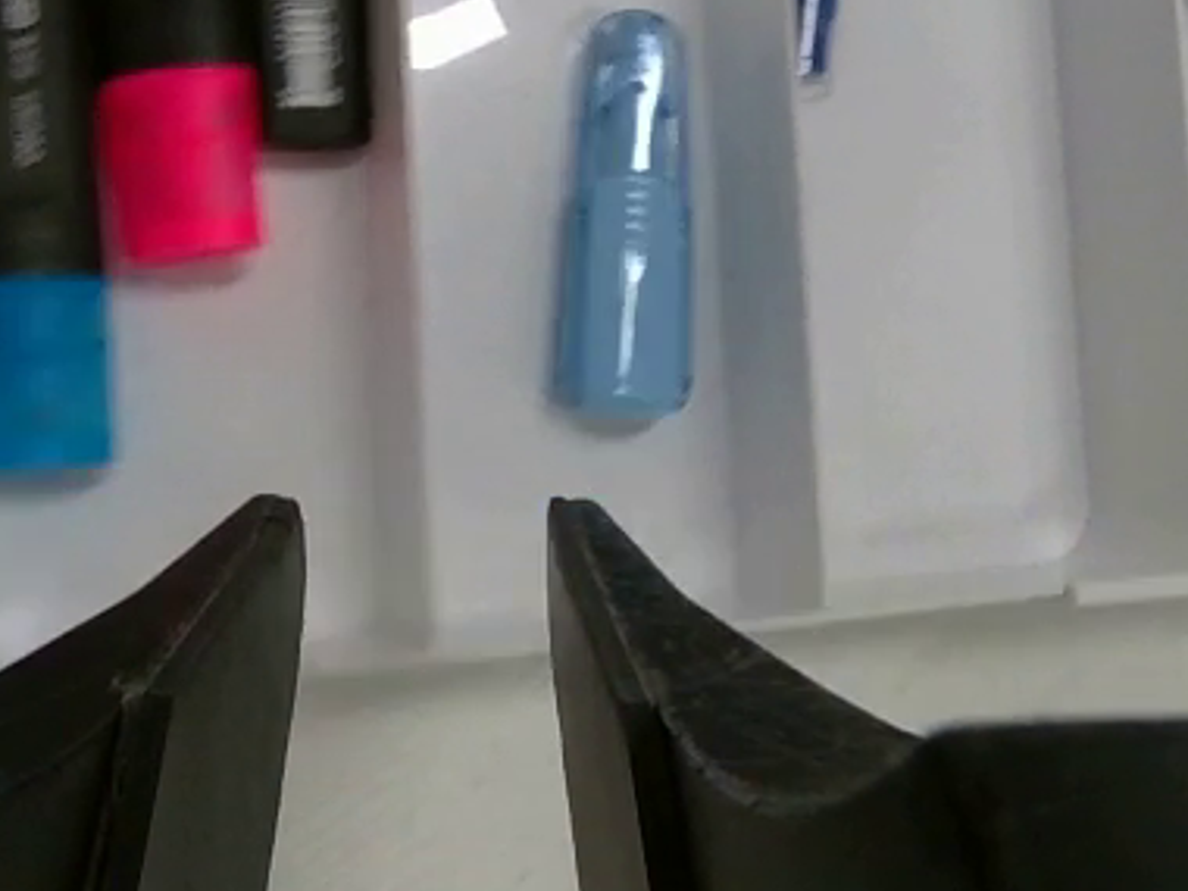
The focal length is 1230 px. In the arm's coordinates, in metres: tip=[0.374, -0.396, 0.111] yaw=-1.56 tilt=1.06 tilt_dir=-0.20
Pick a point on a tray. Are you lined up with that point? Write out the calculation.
Tray: pixel (401, 639)
Where the gripper would land if lowered straight down: (277, 530)
Error right in the picture ≈ 0.025 m
Error up in the picture ≈ -0.021 m
Picture right, in the arm's axes = (cos(yaw), sin(yaw)) = (cos(-1.56), sin(-1.56)) = (0.011, -1.000)
Picture up, in the arm's axes = (-sin(yaw), cos(yaw)) = (1.000, 0.011)
Move = error right × picture right + error up × picture up = 0.025 × (0.011, -1.000) + (-0.021) × (1.000, 0.011) = (-0.021, -0.025) m
New position = tip + move = (0.374, -0.396) + (-0.021, -0.025) = (0.353, -0.421) m
Length of the move = √((-0.021)² + (-0.025)²) = 0.033 m
Lined up (within 0.02 m)? 0.033 ≥ 0.02, so no
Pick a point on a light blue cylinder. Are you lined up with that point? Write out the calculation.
Light blue cylinder: pixel (633, 217)
Where the gripper would land if lowered straight down: (277, 530)
Error right in the picture ≈ 0.068 m
Error up in the picture ≈ 0.062 m
Picture right, in the arm's axes = (cos(yaw), sin(yaw)) = (cos(-1.56), sin(-1.56)) = (0.011, -1.000)
Picture up, in the arm's axes = (-sin(yaw), cos(yaw)) = (1.000, 0.011)
Move = error right × picture right + error up × picture up = 0.068 × (0.011, -1.000) + 0.062 × (1.000, 0.011) = (0.063, -0.067) m
New position = tip + move = (0.374, -0.396) + (0.063, -0.067) = (0.437, -0.463) m
Length of the move = √(0.063² + (-0.067)²) = 0.092 m
Lined up (within 0.02 m)? 0.092 ≥ 0.02, so no
